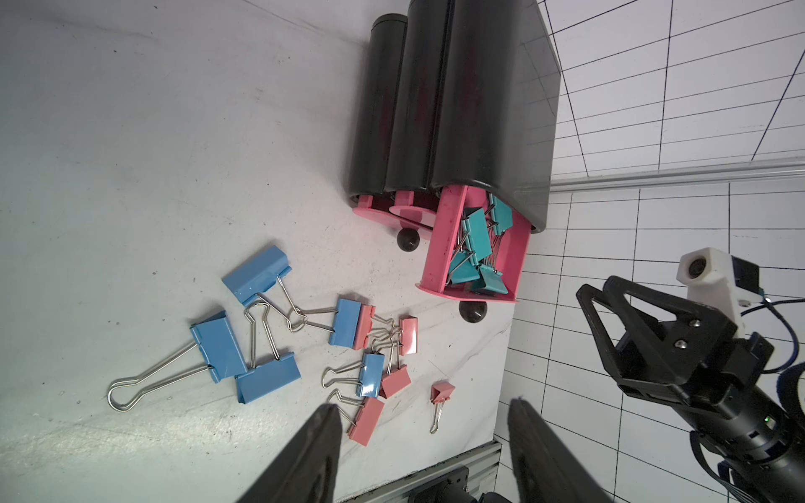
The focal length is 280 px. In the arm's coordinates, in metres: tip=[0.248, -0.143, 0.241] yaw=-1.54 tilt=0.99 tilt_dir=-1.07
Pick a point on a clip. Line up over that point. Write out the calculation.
Clip: pixel (214, 336)
Spot straight below the gripper: (193, 305)
Gap right in the image ≈ 0.009 m
Gap up in the image ≈ -0.024 m
Image right, in the arm's axes = (cos(yaw), sin(yaw)) = (cos(-1.54), sin(-1.54)) = (0.031, -1.000)
Image up, in the arm's axes = (-sin(yaw), cos(yaw)) = (1.000, 0.031)
Move = gap right × image right + gap up × image up = 0.009 × (0.031, -1.000) + (-0.024) × (1.000, 0.031) = (-0.024, -0.010) m
New position = tip + move = (0.248, -0.143) + (-0.024, -0.010) = (0.224, -0.153) m
Distance to move = √((-0.024)² + (-0.010)²) = 0.026 m
Lined up before the move (within 0.02 m)? 0.026 ≥ 0.02, so no
